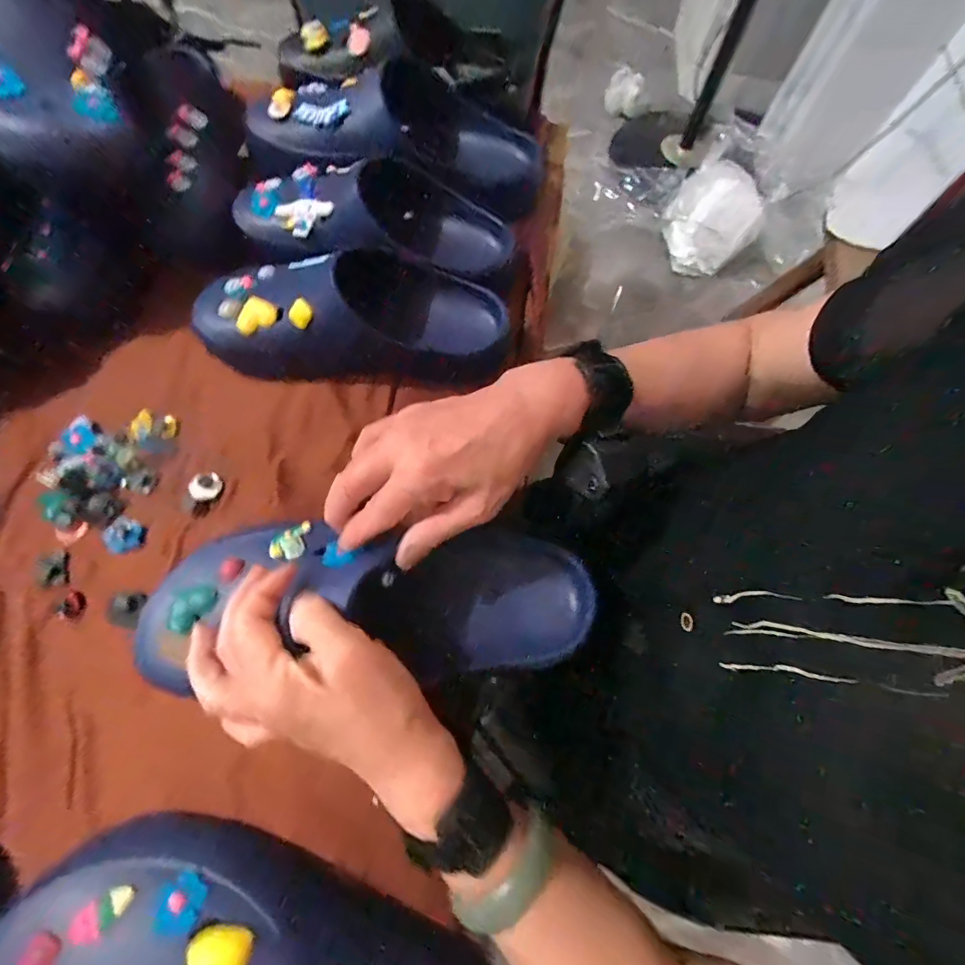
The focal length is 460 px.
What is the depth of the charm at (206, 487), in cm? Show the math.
Endpoints: (187, 487), (224, 487)
Physical size ≈ 3.0 cm
Size in pixels = 224 - 187 = 37 px
Distance from the camera = focal length · physical size / size in pixels = 460 · 3.0 / 37 = 37.3 cm
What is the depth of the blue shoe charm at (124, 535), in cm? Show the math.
Endpoints: (101, 534), (146, 534)
Physical size ≈ 3.5 cm
Size in pixels = 146 - 101 = 45 px
Distance from the camera = focal length · physical size / size in pixels = 460 · 3.5 / 45 = 35.8 cm
